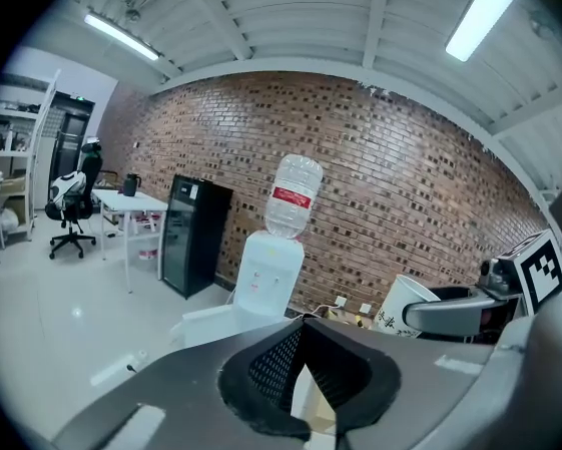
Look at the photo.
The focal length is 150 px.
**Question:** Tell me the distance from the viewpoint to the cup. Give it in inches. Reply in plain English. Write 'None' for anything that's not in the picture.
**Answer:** The cup sits about 4.6 in away.

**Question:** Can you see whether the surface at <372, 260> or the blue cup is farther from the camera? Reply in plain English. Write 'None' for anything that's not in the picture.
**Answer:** None

